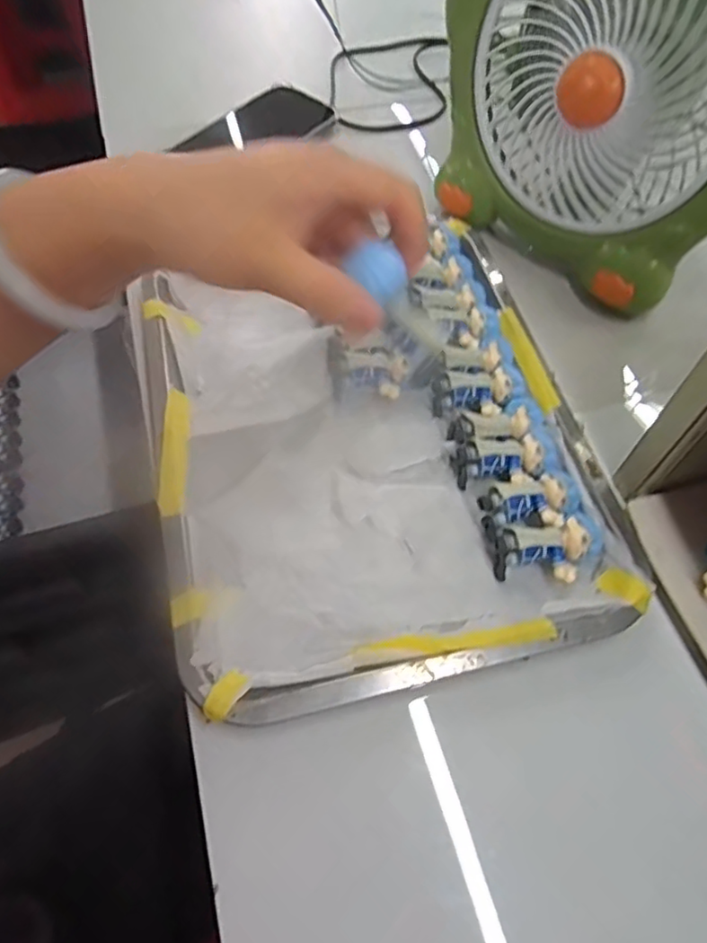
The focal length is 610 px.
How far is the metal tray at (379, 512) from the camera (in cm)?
38.3
